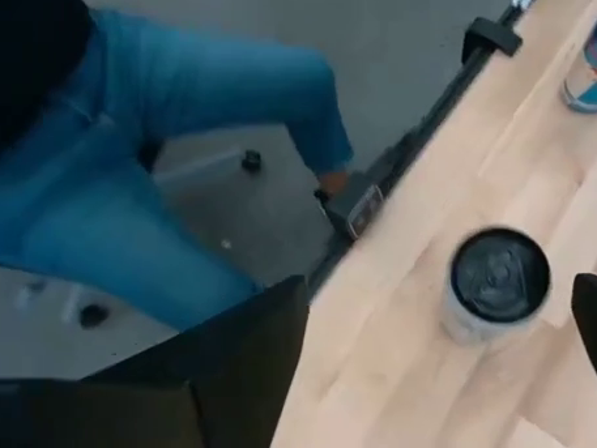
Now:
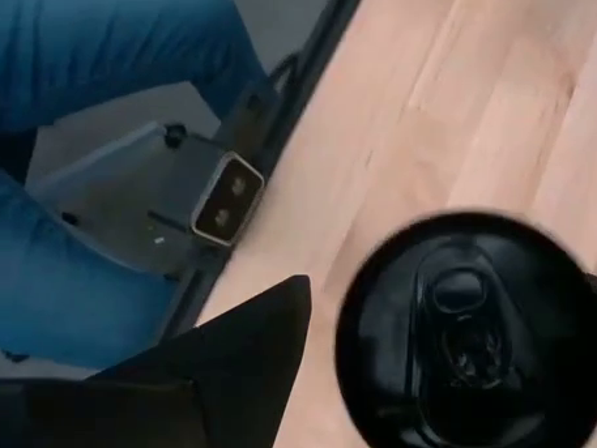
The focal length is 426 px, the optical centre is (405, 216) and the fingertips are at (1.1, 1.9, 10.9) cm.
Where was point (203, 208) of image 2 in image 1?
[356, 213]
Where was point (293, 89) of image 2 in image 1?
[404, 152]
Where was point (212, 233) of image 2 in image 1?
[355, 228]
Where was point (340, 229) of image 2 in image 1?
[421, 243]
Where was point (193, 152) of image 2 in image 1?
[355, 179]
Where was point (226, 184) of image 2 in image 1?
[369, 202]
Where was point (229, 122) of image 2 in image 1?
[375, 165]
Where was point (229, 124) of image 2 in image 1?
[375, 166]
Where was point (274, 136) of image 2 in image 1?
[387, 181]
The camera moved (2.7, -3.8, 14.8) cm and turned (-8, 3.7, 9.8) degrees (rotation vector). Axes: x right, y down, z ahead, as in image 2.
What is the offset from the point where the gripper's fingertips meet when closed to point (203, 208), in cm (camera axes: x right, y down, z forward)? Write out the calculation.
In image 1: (356, 213)
Lens distortion: small
Corrected for the turn = (356, 213) rotated by (8, -3.7, -9.8) degrees = (322, 164)
Shift in x = 322 - 203 = 119 px
Pixels from centre = 322 - 405 = -83 px
Depth = (focal length × move right - pixels from centre × move ahead) / shift = (426 × 2.7 - (-83) × 14.8) / 119 = (1150.2 - (-1228.4)) / 119 = 2378.6 / 119 = 20.0 cm
Right of the camera = (x - centre x) × depth / focal length = (203 - 405) × 20.0 / 426 = -9.5 cm
Down from the camera = (y - centre y) × depth / focal length = (208 - 216) × 20.0 / 426 = -0.4 cm
From the fingertips = (right, down, depth) - fingertips = (-9.5, -0.4, 20.0) - (1.1, 1.9, 10.9) = (-10.6, -2.3, 9.1) cm
Would the fingertips close on that exact spot? no
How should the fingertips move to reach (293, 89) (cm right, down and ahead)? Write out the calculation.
In image 1: (404, 152)
Lens distortion: small
Corrected for the turn = (404, 152) rotated by (8, -3.7, -9.8) degrees = (360, 93)
Shift in x = 360 - 293 = 67 px
Pixels from centre = 360 - 405 = -45 px
Depth = (focal length × move right - pixels from centre × move ahead) / shift = (426 × 2.7 - (-45) × 14.8) / 67 = (1150.2 - (-666)) / 67 = 1816.2 / 67 = 27.1 cm
Right of the camera = (x - centre x) × depth / focal length = (293 - 405) × 27.1 / 426 = -7.1 cm
Down from the camera = (y - centre y) × depth / focal length = (89 - 216) × 27.1 / 426 = -8.1 cm
From the fingertips = (right, down, depth) - fingertips = (-7.1, -8.1, 27.1) - (1.1, 1.9, 10.9) = (-8.2, -10.0, 16.2) cm
Would the fingertips close on that exact spot? no
